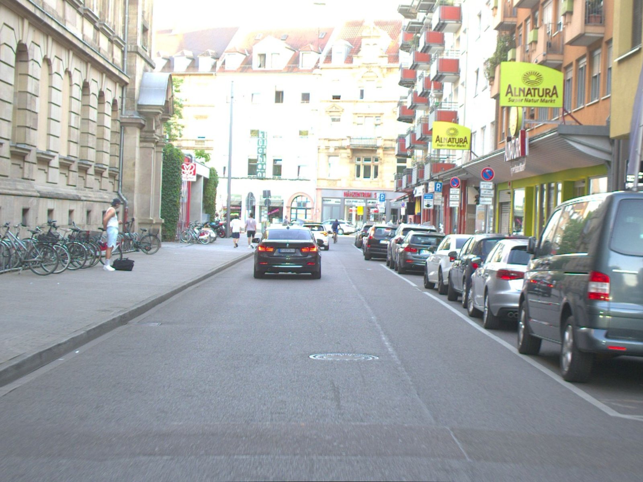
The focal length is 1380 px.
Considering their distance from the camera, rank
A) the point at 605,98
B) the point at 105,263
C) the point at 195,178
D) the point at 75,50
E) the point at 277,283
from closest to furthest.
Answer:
1. the point at 277,283
2. the point at 105,263
3. the point at 605,98
4. the point at 75,50
5. the point at 195,178

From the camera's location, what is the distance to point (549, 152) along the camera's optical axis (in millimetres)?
40146

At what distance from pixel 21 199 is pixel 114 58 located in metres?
14.5

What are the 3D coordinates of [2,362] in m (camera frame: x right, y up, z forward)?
(-3.12, -1.18, 13.50)

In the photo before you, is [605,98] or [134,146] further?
[134,146]

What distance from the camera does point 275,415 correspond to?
10949 millimetres

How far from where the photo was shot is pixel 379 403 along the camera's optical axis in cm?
1167

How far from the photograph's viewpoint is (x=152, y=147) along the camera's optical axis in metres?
55.7

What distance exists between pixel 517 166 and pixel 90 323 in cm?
3195

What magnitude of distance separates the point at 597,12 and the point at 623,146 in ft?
13.5

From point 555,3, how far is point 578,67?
5.87m

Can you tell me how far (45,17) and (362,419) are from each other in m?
27.8

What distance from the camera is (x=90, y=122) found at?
4462 centimetres

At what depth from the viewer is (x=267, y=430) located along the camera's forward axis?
399 inches

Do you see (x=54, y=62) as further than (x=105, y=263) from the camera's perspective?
Yes

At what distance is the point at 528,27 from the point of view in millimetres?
54145

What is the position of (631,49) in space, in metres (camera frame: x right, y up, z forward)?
(6.76, 4.15, 30.03)

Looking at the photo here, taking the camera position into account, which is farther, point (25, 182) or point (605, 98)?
point (605, 98)

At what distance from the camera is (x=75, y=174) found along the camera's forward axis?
42.8 metres

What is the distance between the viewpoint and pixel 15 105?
3405 centimetres

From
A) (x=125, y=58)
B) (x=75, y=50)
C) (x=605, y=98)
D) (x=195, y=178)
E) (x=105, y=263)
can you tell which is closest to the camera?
(x=105, y=263)

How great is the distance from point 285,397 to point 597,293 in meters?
3.45

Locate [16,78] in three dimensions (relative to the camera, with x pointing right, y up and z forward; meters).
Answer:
(-7.52, 3.99, 33.93)
